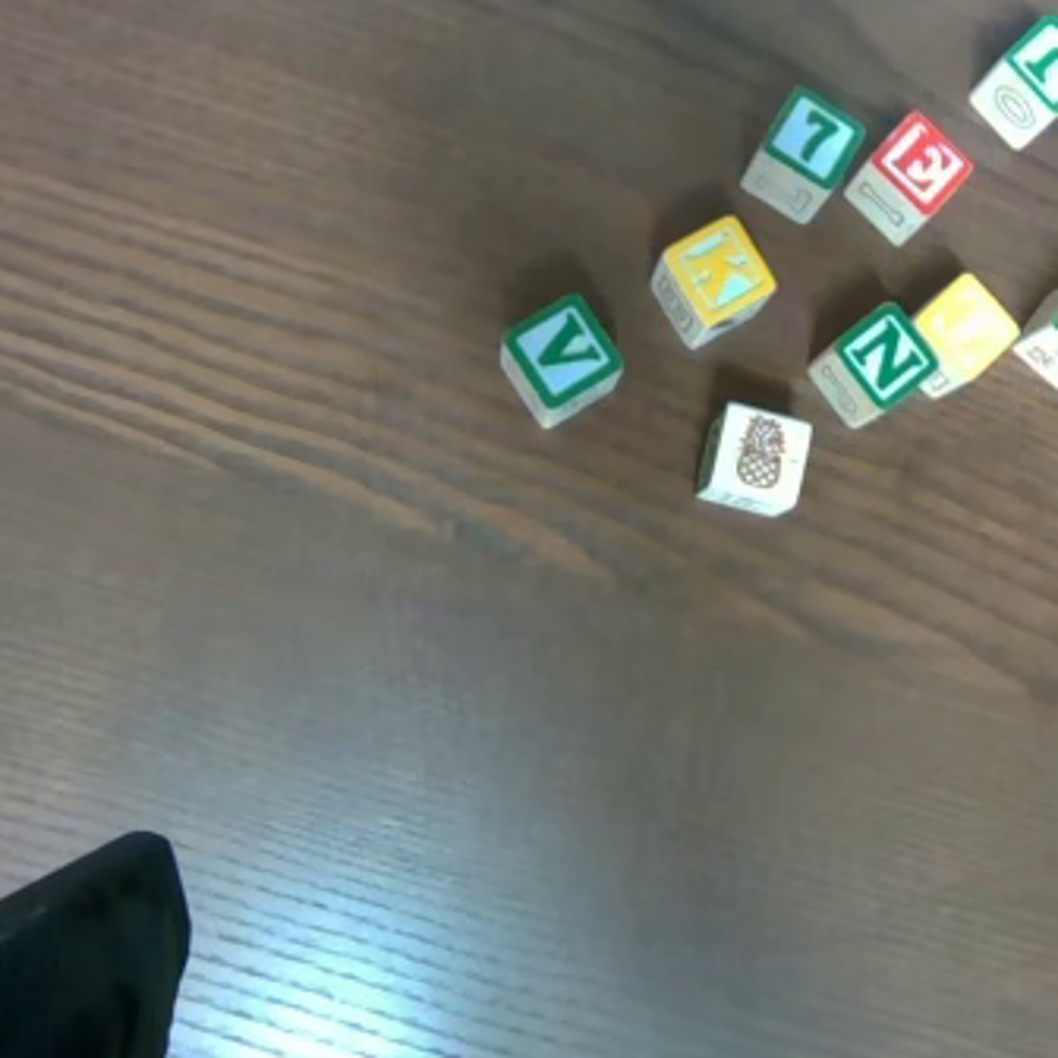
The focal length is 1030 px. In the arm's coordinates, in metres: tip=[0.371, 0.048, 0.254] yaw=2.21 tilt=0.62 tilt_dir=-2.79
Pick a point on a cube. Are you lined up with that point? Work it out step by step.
Cube: at (558, 354)
Where the gripper would land if lowered vertically: (520, 731)
Gap right in the image ≈ 0.008 m
Gap up in the image ≈ 0.123 m
Image right, in the arm's axes = (cos(yaw), sin(yaw)) = (cos(2.21), sin(2.21)) = (-0.597, 0.803)
Image up, in the arm's axes = (-sin(yaw), cos(yaw)) = (-0.803, -0.597)
Move = gap right * image right + gap up * image up = 0.008 * (-0.597, 0.803) + 0.123 * (-0.803, -0.597) = (-0.104, -0.067) m
Goal = tip + move = (0.371, 0.048) + (-0.104, -0.067) = (0.267, -0.019) m
Distance to move = sqrt((-0.104)^2 + (-0.067)^2) = 0.124 m
Lined up (within 0.02 m)? 0.124 >= 0.02, so no
